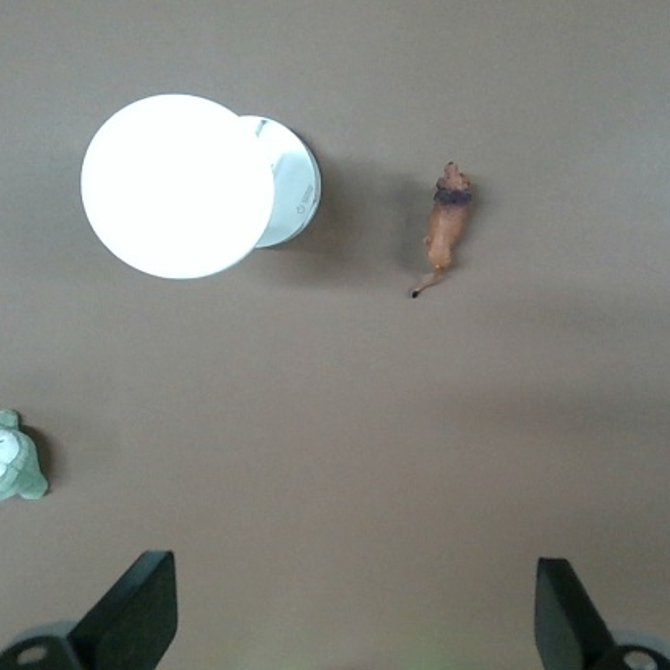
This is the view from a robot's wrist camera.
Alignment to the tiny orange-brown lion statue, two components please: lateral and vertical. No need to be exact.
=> Translate 0.06 metres right and 0.17 metres up.
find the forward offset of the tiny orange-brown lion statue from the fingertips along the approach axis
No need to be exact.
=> Roughly 0.39 metres ahead of the tips.
